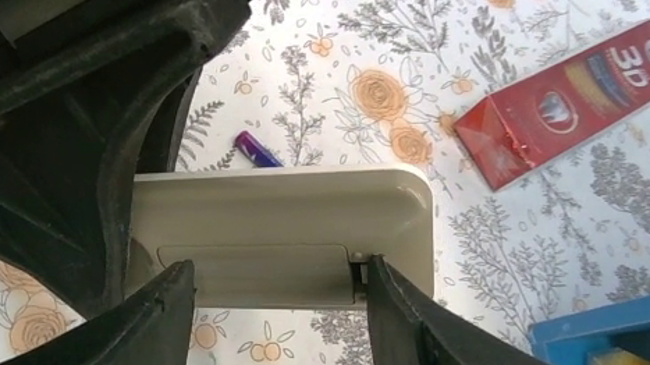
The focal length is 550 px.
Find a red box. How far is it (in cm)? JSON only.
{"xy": [551, 110], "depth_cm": 35.5}
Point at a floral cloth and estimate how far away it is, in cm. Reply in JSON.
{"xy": [400, 20], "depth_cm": 40.3}
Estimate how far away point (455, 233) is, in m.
0.349
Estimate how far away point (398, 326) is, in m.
0.109
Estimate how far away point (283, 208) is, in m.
0.144
